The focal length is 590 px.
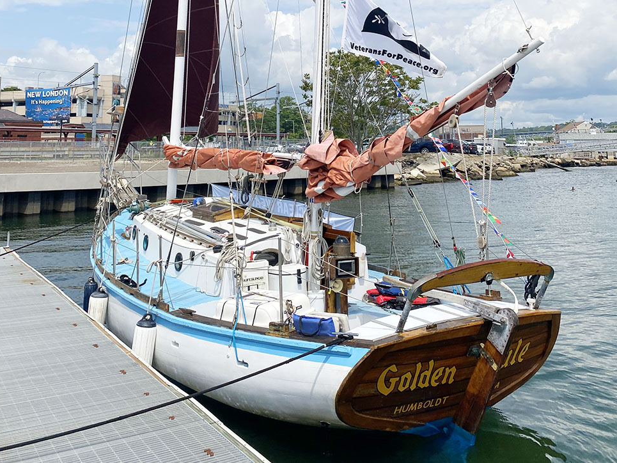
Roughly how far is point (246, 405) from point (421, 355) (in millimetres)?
2921

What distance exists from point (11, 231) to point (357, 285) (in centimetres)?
2479

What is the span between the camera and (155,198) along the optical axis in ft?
130

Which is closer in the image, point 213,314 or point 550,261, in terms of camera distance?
point 213,314

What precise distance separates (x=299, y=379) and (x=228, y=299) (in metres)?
2.18

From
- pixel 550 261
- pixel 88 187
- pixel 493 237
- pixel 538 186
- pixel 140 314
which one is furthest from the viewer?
pixel 538 186

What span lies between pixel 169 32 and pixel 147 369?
38.0 feet

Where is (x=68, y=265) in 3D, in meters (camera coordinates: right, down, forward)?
(-9.27, 1.30, 22.93)

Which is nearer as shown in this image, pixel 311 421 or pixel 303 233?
pixel 311 421

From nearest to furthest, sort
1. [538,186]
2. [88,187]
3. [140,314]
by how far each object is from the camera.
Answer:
1. [140,314]
2. [88,187]
3. [538,186]

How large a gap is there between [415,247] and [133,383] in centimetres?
1861

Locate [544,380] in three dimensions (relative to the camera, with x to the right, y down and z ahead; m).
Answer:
(4.90, 3.09, 12.24)

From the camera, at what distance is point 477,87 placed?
8023 millimetres

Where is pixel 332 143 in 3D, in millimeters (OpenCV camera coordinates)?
(390, -1447, 9724)

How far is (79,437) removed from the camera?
7466 millimetres

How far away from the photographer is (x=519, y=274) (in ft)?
27.7

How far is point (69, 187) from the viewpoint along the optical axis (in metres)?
36.1

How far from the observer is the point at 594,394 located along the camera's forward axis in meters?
11.4

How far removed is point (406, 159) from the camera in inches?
2920

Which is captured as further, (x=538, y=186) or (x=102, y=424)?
(x=538, y=186)

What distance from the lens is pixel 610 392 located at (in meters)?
11.5

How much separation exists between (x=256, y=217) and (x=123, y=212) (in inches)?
305

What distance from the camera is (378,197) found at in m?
48.4
